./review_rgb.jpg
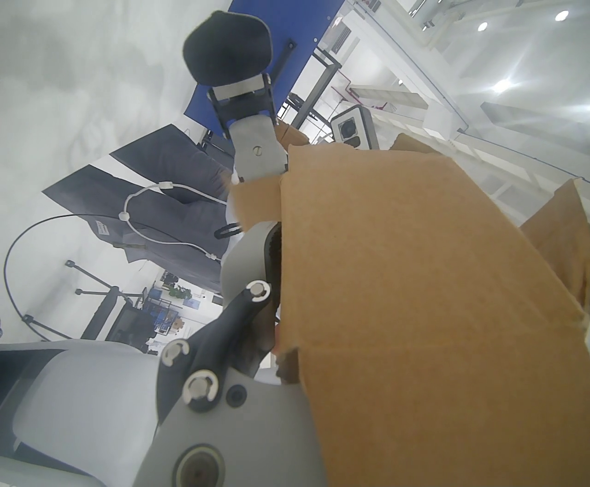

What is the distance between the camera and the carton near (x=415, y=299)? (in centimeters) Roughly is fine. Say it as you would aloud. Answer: Seven centimetres
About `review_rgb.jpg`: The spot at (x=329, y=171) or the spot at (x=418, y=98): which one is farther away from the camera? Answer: The spot at (x=418, y=98)
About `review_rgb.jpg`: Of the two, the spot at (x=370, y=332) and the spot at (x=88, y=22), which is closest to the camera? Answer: The spot at (x=370, y=332)
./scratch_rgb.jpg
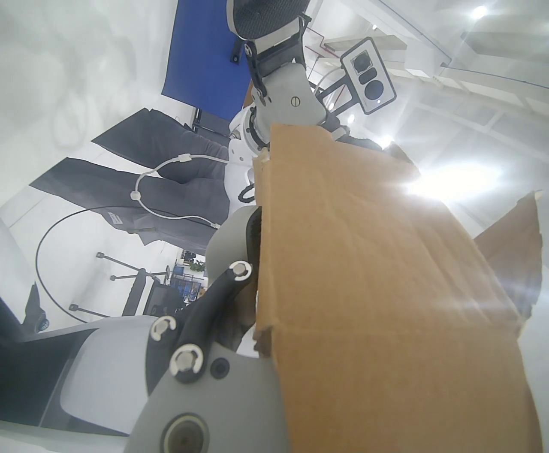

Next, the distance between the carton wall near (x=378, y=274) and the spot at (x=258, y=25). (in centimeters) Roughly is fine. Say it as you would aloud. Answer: Seventeen centimetres
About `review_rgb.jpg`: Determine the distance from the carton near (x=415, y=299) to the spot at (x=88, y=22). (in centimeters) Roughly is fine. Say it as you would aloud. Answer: Twenty-six centimetres
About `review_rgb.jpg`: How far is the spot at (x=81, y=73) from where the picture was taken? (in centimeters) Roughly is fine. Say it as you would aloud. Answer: Sixteen centimetres
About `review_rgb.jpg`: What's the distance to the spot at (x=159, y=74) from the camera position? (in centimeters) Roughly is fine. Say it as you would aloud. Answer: Twenty-eight centimetres
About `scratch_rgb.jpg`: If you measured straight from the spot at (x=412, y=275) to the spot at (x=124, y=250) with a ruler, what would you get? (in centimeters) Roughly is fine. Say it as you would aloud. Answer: Two hundred eighty-nine centimetres
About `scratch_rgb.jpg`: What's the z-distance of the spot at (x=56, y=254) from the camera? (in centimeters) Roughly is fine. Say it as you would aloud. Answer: One hundred thirty centimetres
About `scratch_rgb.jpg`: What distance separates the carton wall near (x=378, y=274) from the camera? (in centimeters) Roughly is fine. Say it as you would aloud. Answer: Seven centimetres
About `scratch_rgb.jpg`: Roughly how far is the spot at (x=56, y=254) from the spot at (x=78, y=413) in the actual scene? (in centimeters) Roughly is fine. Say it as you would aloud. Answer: One hundred fifty-two centimetres
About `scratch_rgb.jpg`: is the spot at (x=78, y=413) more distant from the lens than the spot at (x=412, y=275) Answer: Yes
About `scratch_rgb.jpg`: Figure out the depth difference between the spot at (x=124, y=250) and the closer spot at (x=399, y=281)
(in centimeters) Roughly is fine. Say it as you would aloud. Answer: Two hundred thirty centimetres
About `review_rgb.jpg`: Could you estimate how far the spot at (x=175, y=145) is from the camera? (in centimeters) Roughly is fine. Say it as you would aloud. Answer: Seventy-one centimetres
